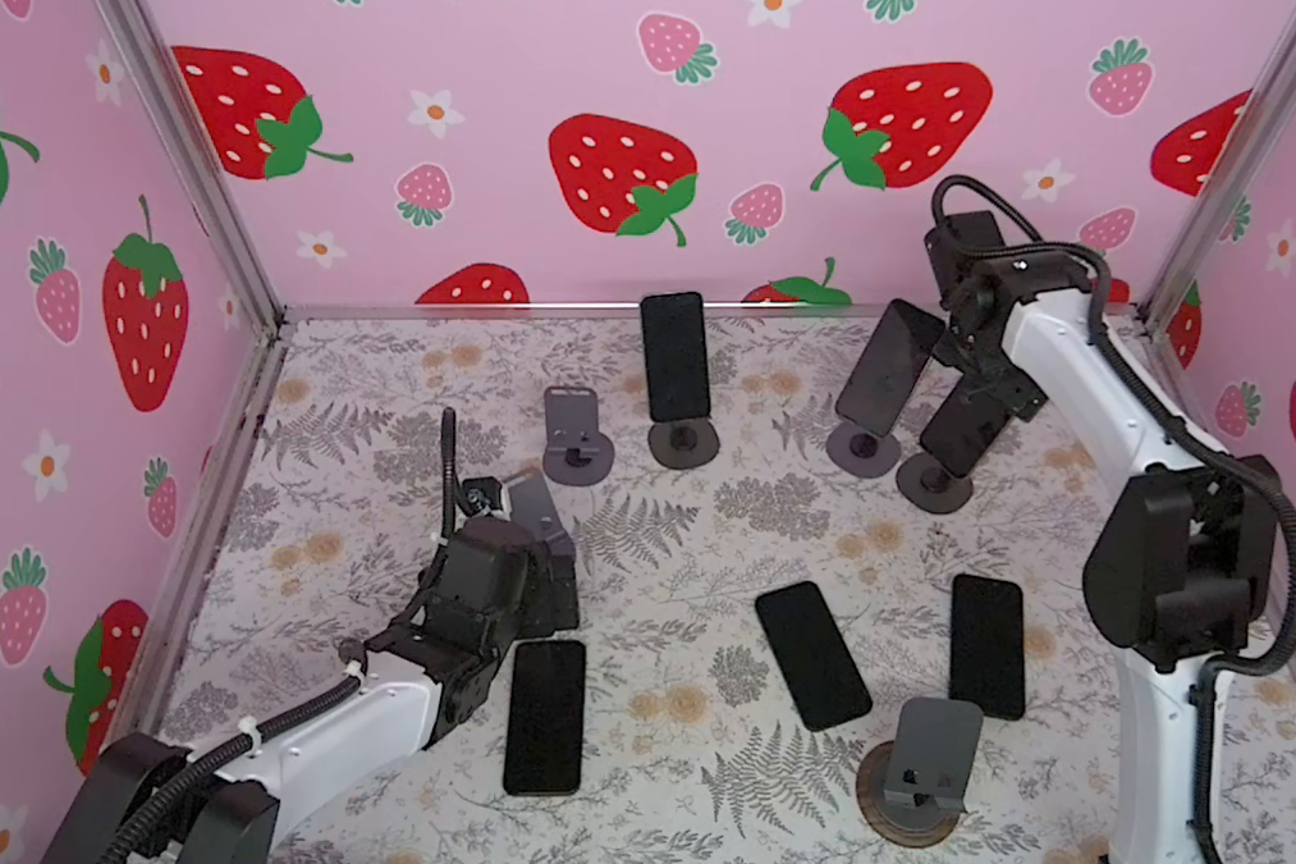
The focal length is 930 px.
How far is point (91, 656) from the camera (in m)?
0.89
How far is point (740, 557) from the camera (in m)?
1.00
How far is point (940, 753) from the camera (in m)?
0.78
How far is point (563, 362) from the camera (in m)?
1.18
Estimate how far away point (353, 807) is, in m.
0.84
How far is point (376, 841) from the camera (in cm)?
82.3
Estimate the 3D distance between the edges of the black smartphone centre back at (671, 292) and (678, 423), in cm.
14.5
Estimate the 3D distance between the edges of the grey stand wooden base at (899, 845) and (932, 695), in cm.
15.6
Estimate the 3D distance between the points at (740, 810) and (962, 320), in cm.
47.5
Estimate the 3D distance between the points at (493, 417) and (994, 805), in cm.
67.4
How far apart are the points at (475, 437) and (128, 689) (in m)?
0.44
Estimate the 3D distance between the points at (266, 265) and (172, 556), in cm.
38.7
